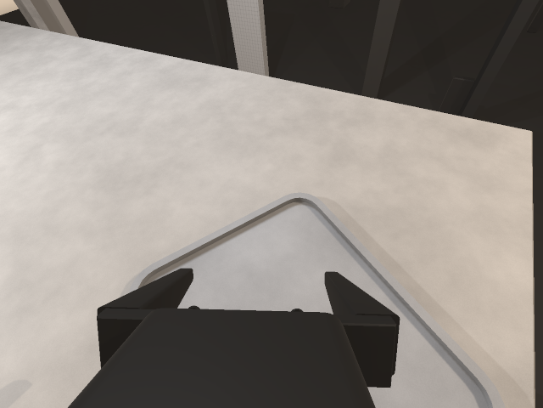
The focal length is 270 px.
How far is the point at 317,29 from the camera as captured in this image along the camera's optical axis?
224.4cm

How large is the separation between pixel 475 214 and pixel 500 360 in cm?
14.6

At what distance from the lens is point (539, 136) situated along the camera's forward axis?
1276 mm

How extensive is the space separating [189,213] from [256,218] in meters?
0.084

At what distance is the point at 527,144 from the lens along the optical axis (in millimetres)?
360

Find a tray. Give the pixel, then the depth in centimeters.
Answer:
(292, 275), 26.8 centimeters

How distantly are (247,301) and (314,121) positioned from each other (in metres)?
0.291

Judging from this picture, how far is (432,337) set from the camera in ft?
0.739

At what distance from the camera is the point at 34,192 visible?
37.2 centimetres

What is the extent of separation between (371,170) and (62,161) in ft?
1.453

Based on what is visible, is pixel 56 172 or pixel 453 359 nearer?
pixel 453 359

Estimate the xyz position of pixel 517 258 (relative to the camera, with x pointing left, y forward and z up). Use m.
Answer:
(-0.239, 0.265, -0.053)

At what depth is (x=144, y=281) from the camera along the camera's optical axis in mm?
273

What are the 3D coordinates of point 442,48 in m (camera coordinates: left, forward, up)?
(-1.175, 1.880, 1.063)

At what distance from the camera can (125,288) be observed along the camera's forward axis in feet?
0.905

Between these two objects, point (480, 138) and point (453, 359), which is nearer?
point (453, 359)

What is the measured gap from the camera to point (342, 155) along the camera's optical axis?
0.373 metres
